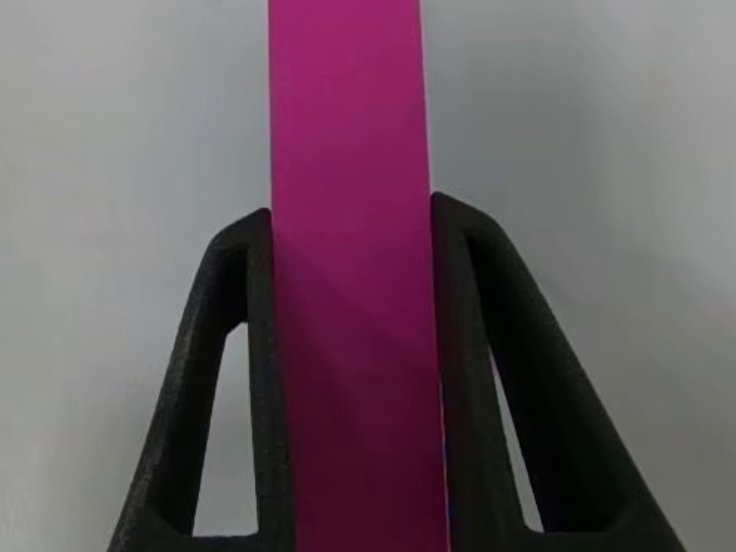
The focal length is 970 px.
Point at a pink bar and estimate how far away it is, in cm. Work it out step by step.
Pixel: (350, 195)
Edge pixels: (273, 241), (430, 233)
Size in the image = √((430 − 273)² + (241 − 233)²) = 157 px
Real size ≈ 2.0 cm
Distance from the camera = focal length × real size ÷ size in the image = 970 × 2.0 ÷ 157 = 12.4 cm
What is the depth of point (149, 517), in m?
0.088
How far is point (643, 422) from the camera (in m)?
0.149
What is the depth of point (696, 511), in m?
0.146
